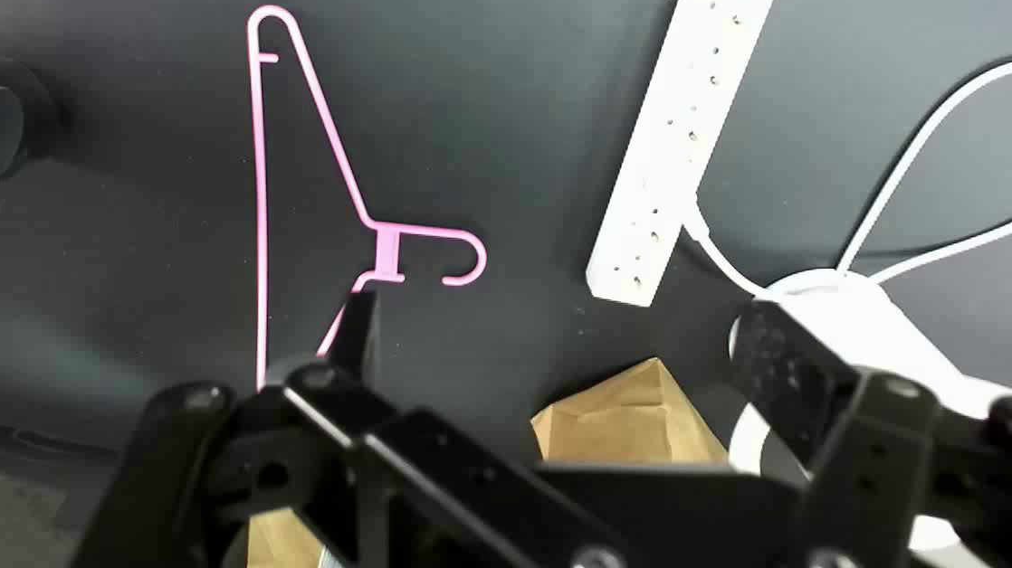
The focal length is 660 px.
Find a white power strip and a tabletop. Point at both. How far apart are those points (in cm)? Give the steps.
White power strip: at (687, 108), depth ≈ 49.1 cm
Tabletop: at (492, 99), depth ≈ 51.8 cm
Difference in the image plane ≈ 14.2 cm
Depth difference = 51.8 - 49.1 = 2.7 cm
Distance = sqrt(difference in the image plane^2 + depth difference^2) = sqrt(14.2^2 + 2.7^2) = 14.5 cm
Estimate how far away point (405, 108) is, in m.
0.53
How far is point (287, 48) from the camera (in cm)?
51.0
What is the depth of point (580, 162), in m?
0.54
